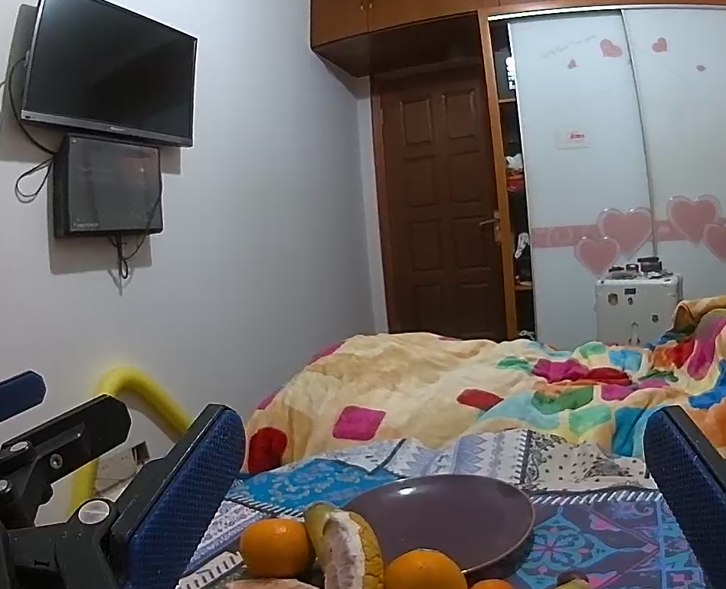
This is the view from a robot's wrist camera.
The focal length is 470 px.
Find a purple plate and give the pixel. Not visible? Then just say "skip".
Answer: column 449, row 512
Point to the upright pomelo wedge. Not visible? Then just say "skip".
Answer: column 350, row 584
